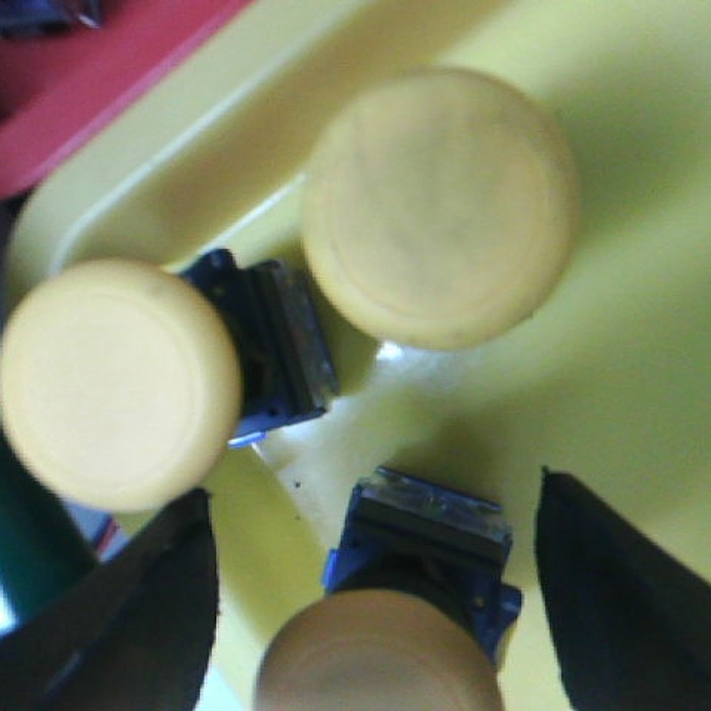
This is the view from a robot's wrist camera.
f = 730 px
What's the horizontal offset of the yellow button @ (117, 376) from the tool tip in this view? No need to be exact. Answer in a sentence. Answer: Measured sideways from the fingers, the position of the yellow button @ (117, 376) is 4 cm to the left.
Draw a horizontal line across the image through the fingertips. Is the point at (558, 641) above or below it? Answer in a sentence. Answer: The point at (558, 641) appears below the fingertips in the image.
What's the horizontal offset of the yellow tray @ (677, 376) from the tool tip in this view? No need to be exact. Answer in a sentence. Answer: Measured sideways from the fingers, the position of the yellow tray @ (677, 376) is 7 cm to the right.
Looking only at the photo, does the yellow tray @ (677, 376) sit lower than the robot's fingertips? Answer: No.
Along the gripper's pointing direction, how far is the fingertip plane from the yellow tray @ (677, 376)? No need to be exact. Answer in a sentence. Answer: The fingertips would draw even with the yellow tray @ (677, 376) after a forward move of 6 cm.
